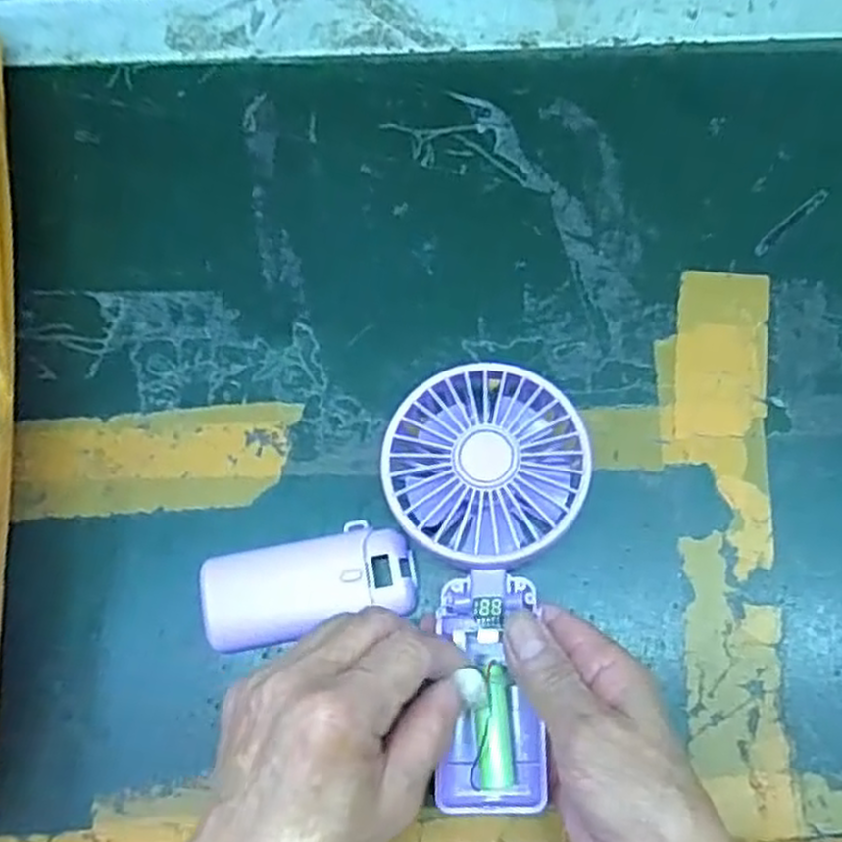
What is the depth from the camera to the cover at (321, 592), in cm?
34.3
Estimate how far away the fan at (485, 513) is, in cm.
32.8
